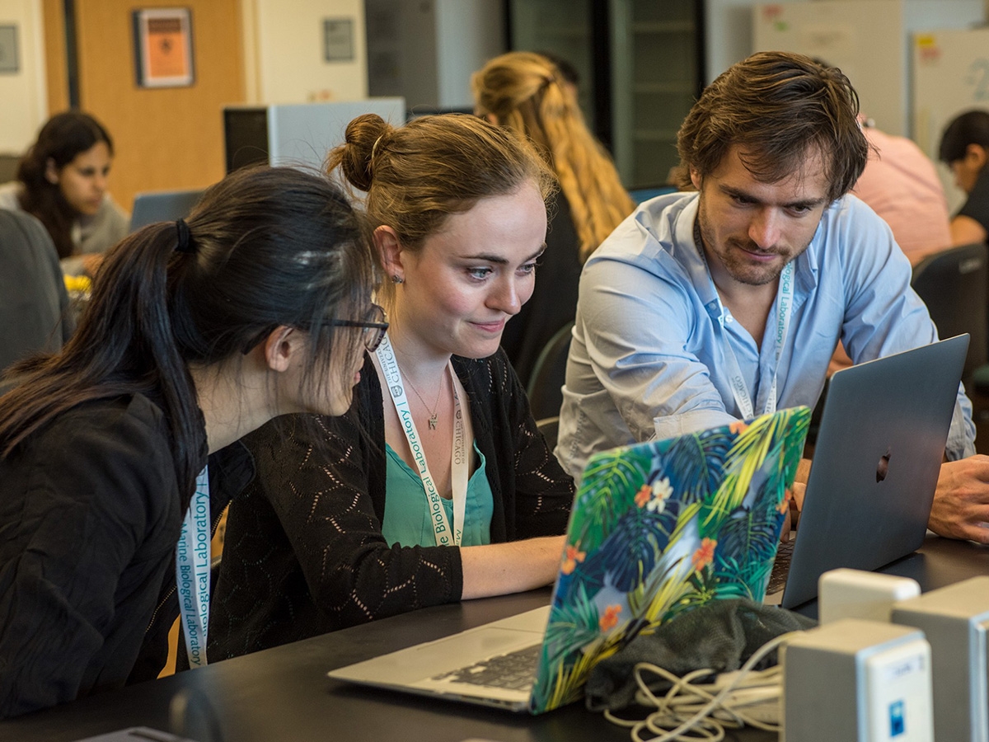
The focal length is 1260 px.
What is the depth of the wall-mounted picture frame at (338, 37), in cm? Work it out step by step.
Opposite edges: (338, 16), (338, 62)
Physical span ≈ 23.0 cm
Span in pixels = 62 − 16 = 46 px
Depth = focal length × physical span ÷ span in pixels = 1260 × 23.0 ÷ 46 = 630.0 cm
